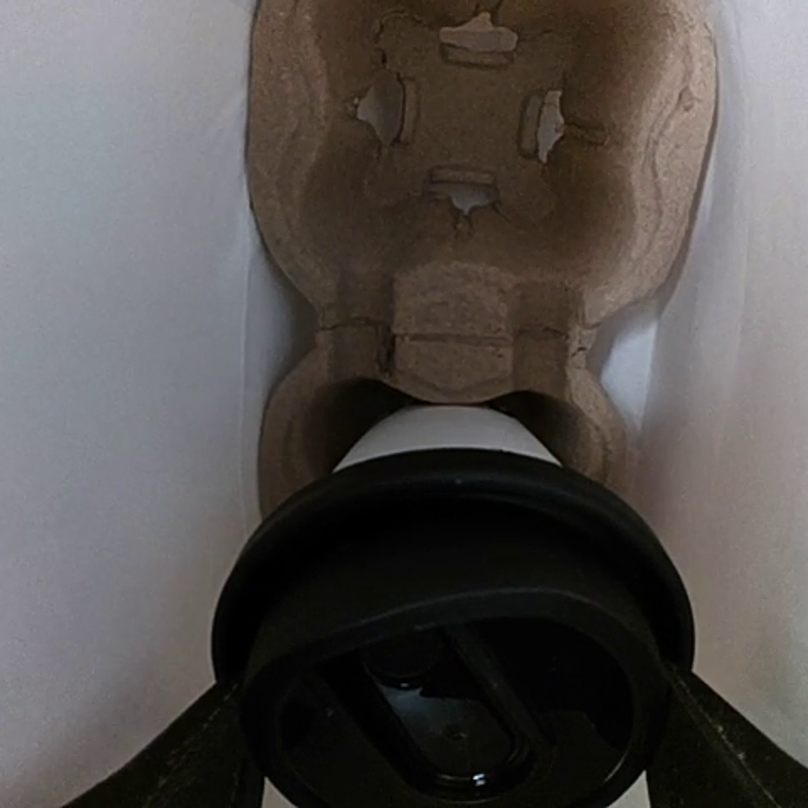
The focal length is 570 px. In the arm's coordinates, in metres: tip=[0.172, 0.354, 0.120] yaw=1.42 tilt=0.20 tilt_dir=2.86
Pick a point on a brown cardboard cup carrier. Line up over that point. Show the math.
Brown cardboard cup carrier: pixel (475, 172)
Where the gripper would land: (456, 705)
Offset right in the picture ≈ 0.009 m
Offset up in the picture ≈ 0.100 m
Picture right, in the arm's axes = (cos(yaw), sin(yaw)) = (cos(1.42), sin(1.42)) = (0.150, 0.989)
Picture up, in the arm's axes = (-sin(yaw), cos(yaw)) = (-0.989, 0.150)
Move = offset right × picture right + offset up × picture up = 0.009 × (0.150, 0.989) + 0.100 × (-0.989, 0.150) = (-0.098, 0.024) m
New position = tip + move = (0.172, 0.354) + (-0.098, 0.024) = (0.074, 0.378) m
Length of the move = √((-0.098)² + 0.024²) = 0.101 m
Lined up to begin with (within 0.02 m)? 0.101 ≥ 0.02, so no
